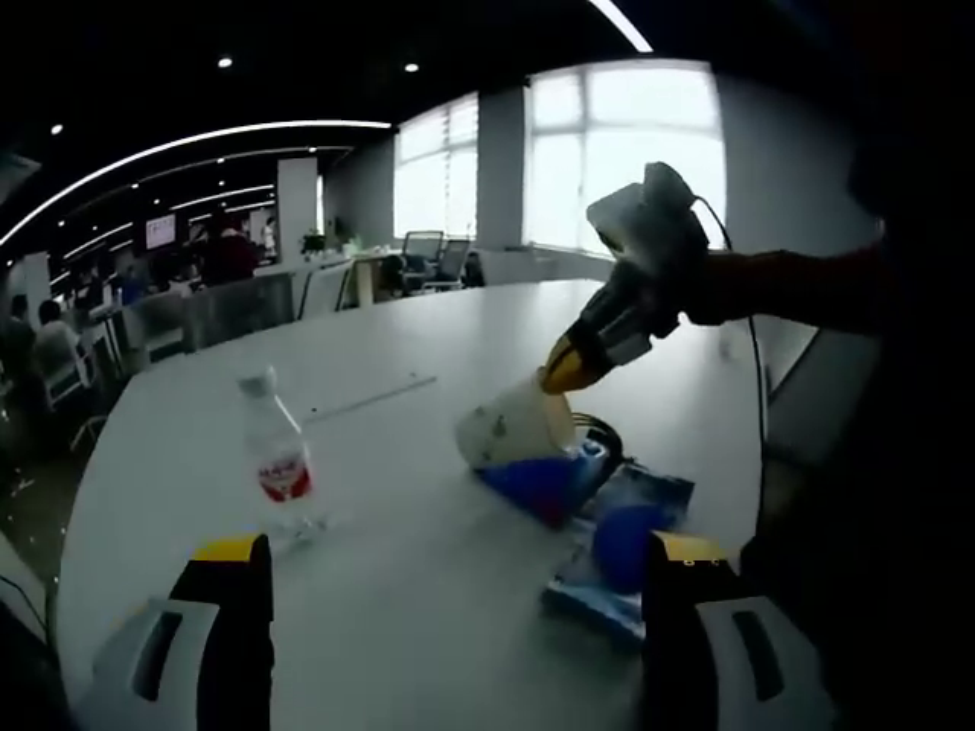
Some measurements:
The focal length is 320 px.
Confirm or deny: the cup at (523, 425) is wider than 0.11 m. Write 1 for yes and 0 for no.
0
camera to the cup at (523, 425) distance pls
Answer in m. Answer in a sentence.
The cup at (523, 425) is at a depth of 0.24 m.
